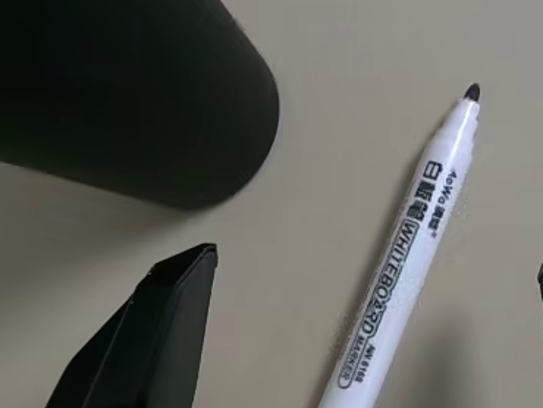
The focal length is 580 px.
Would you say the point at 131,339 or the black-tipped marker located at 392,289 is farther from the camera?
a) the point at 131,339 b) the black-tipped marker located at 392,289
b
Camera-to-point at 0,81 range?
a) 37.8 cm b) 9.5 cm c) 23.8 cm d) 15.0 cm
b
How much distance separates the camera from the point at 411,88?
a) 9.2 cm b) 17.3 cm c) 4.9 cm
b
